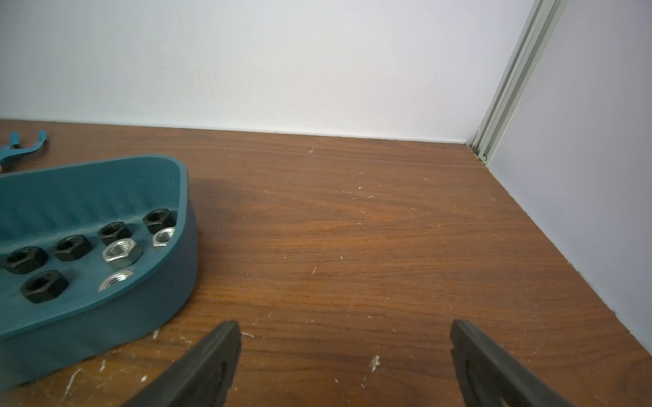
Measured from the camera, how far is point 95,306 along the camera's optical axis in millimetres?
125

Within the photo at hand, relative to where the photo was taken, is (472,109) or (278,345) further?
(472,109)

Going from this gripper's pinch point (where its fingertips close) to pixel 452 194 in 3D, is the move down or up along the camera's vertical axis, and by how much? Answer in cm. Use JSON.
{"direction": "up", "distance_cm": 6.6}

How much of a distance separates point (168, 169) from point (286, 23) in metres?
0.290

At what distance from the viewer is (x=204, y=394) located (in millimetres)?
76

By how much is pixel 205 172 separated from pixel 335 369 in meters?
0.321

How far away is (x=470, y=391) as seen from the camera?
82 mm

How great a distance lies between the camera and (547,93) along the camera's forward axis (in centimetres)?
34.7

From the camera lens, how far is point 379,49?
391 millimetres

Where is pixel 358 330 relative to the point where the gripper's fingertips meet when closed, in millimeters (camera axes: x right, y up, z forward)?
(12, -43, 88)

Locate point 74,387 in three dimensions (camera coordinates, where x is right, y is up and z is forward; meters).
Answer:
(-0.173, -0.112, 0.150)

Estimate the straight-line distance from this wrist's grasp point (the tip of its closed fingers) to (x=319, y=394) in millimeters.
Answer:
88

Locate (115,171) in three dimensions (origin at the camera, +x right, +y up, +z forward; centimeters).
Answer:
(-22.3, 3.2, 22.9)

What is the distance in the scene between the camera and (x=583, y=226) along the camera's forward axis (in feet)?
0.937

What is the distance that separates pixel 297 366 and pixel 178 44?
493 mm

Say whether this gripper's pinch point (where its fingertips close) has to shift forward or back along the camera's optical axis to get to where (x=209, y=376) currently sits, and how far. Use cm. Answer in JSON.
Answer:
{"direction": "back", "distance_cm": 1.9}

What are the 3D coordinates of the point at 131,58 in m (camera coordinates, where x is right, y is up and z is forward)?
(-0.363, 0.241, 0.401)

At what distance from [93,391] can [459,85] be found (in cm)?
57.2

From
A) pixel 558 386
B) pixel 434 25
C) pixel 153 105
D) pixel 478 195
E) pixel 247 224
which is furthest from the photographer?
pixel 153 105

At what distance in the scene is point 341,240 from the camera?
25.6 centimetres

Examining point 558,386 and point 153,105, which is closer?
point 558,386

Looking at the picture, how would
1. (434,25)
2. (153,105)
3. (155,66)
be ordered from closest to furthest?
(434,25), (155,66), (153,105)

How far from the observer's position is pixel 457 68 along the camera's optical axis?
40.8cm

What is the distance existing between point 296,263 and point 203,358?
15.8cm

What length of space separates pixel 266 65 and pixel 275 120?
0.296 feet

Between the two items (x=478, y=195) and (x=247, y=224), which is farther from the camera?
(x=478, y=195)

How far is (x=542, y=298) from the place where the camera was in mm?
212
